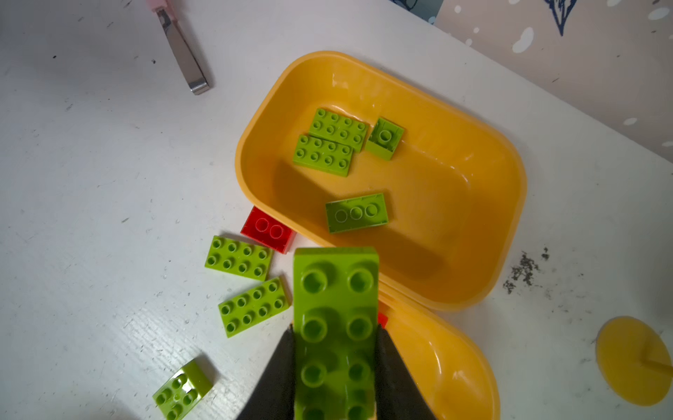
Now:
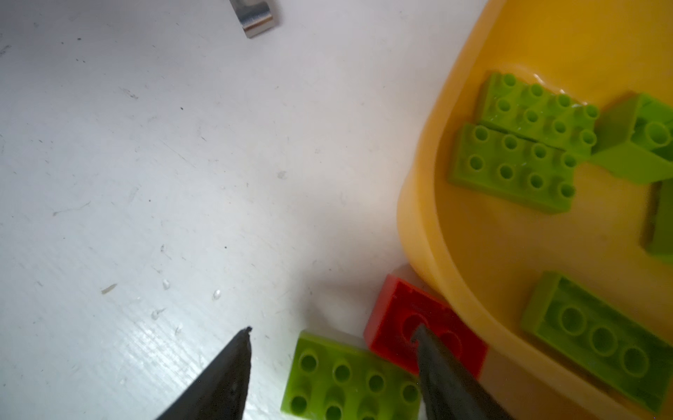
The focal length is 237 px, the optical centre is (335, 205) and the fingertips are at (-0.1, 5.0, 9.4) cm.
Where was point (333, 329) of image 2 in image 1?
[232, 234]
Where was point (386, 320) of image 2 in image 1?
[249, 222]
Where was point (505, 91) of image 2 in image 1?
[318, 118]
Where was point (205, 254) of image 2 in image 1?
[172, 202]
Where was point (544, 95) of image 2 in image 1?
[337, 119]
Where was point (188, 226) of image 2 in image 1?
[164, 189]
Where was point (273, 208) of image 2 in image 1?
[206, 180]
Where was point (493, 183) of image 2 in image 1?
[307, 162]
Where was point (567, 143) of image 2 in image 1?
[347, 141]
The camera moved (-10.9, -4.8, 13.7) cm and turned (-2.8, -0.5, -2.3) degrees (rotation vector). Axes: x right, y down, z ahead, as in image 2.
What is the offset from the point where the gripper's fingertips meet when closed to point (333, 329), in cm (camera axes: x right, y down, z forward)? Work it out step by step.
Same point in image 1: (232, 234)
Lens distortion: small
Corrected for the turn = (232, 234) rotated by (2.8, 0.5, 2.3) degrees = (234, 218)
Disparity in y = 218 - 329 = -111 px
Pixels from centre = 218 - 205 = 13 px
Depth = (focal length * move down - pixels from centre * move ahead) / disparity = (237 * (-4.8) - 13 * 13.7) / (-111) = (-1137.6 - 178.1) / (-111) = -1315.7 / (-111) = 11.9 cm
Right of the camera ~ -0.1 cm
Down from the camera ~ 5.8 cm
From the fingertips = (right, down, depth) - fingertips = (-0.1, 5.8, 11.9) - (-0.1, 5.0, 9.4) = (0.0, 0.8, 2.5) cm
Between the fingers? no
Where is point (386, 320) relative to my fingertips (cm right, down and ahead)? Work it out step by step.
Same point in image 1: (249, 222)
Lens distortion: small
Corrected for the turn = (249, 222) rotated by (2.8, 0.5, 2.3) degrees = (251, 207)
Disparity in x = 251 - 386 = -135 px
Pixels from centre = 251 - 335 = -84 px
Depth = (focal length * move right - pixels from centre * move ahead) / disparity = (237 * (-10.9) - (-84) * 13.7) / (-135) = (-2583.3 - (-1150.8)) / (-135) = -1432.5 / (-135) = 10.6 cm
Right of the camera ~ 2.3 cm
Down from the camera ~ 4.8 cm
From the fingertips = (right, down, depth) - fingertips = (2.3, 4.8, 10.6) - (-0.1, 5.0, 9.4) = (2.4, -0.2, 1.2) cm
Between the fingers? maybe
